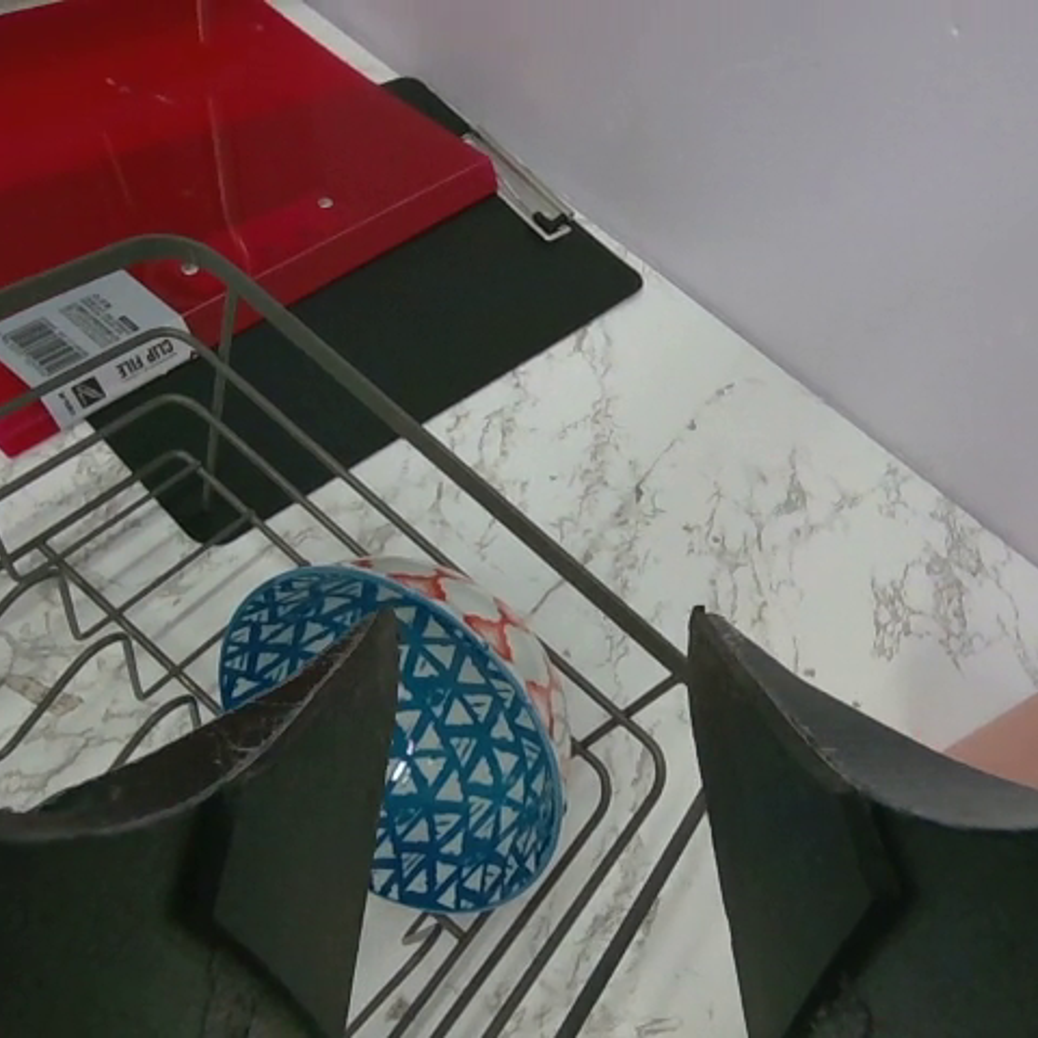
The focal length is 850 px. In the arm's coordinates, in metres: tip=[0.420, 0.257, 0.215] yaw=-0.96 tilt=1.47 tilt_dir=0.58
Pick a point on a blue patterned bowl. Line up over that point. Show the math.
Blue patterned bowl: at (468, 831)
Where the gripper would land: (365, 872)
Error right in the image ≈ 0.026 m
Error up in the image ≈ 0.006 m
Image right, in the arm's axes = (cos(yaw), sin(yaw)) = (cos(-0.96), sin(-0.96)) = (0.574, -0.819)
Image up, in the arm's axes = (-sin(yaw), cos(yaw)) = (0.819, 0.574)
Move = error right × image right + error up × image up = 0.026 × (0.574, -0.819) + 0.006 × (0.819, 0.574) = (0.020, -0.018) m
Target = tip + move = (0.420, 0.257) + (0.020, -0.018) = (0.440, 0.239) m
Length of the move = √(0.020² + (-0.018)²) = 0.027 m
Lined up before moving (within 0.02 m)? 0.027 ≥ 0.02, so no
